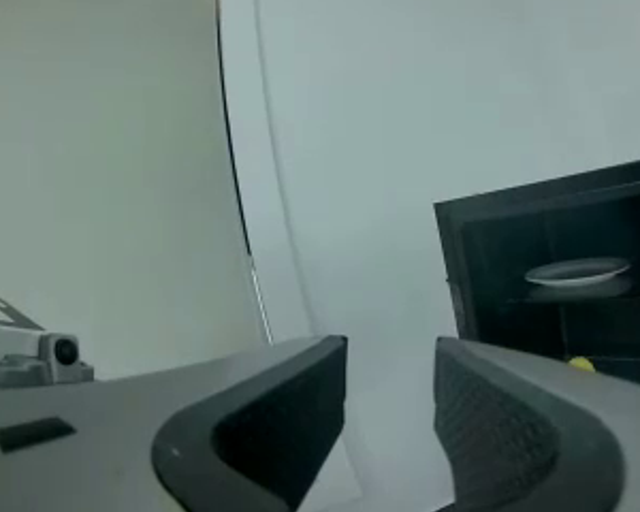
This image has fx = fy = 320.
(1) Pixel (299,176) is how far from the camera in centimetres?
Solution: 79.1 cm
(2) Pixel (169,171) is how far from the camera in centimetres?
Solution: 96.1 cm
(3) Pixel (417,237) is how far from the camera in centimetres?
Solution: 84.0 cm
(4) Pixel (421,387) is how far from the camera in centimetres?
Solution: 87.7 cm
(5) Pixel (316,293) is how far from the camera in centimetres?
Solution: 81.9 cm
(6) Pixel (412,432) is how far from the camera in centimetres?
Solution: 88.6 cm
